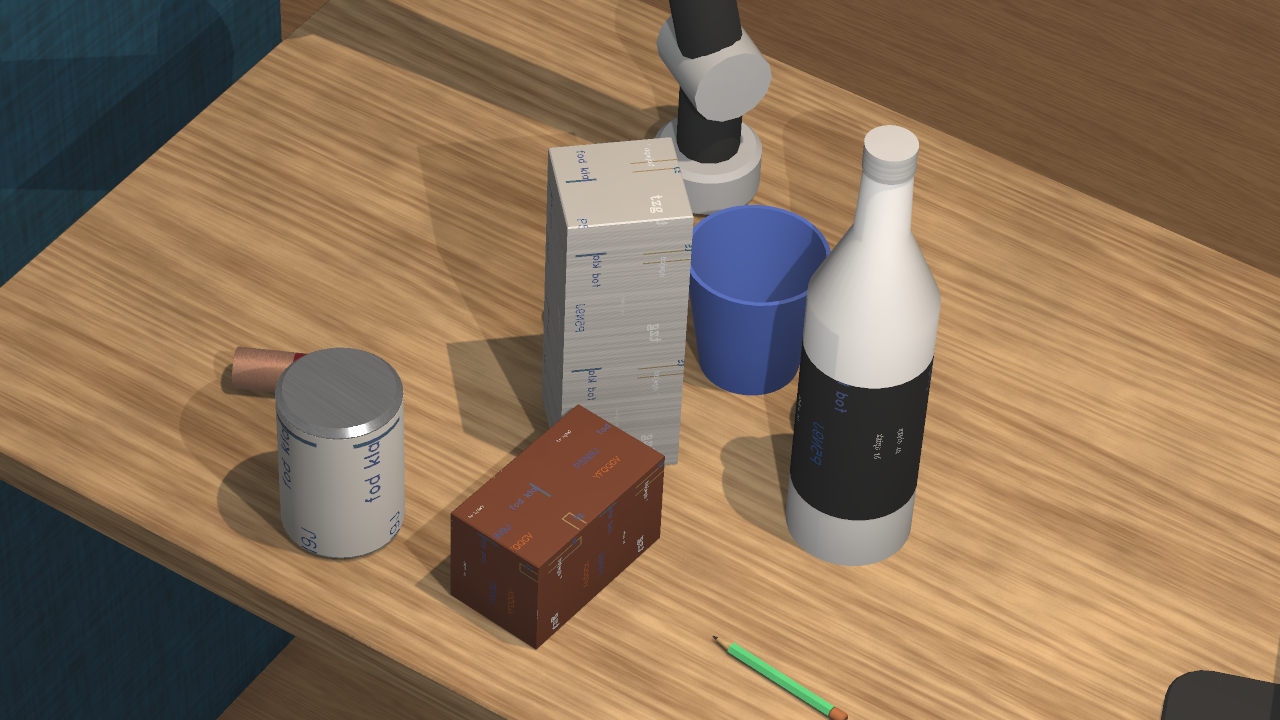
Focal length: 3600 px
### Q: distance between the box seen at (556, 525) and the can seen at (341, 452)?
The segment joining the box seen at (556, 525) and the can seen at (341, 452) has a length of 0.13 m.

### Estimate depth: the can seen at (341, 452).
The depth of the can seen at (341, 452) is 2.07 m.

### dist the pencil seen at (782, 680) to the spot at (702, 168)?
A string stretched from the pencil seen at (782, 680) to the spot at (702, 168) would measure 0.41 m.

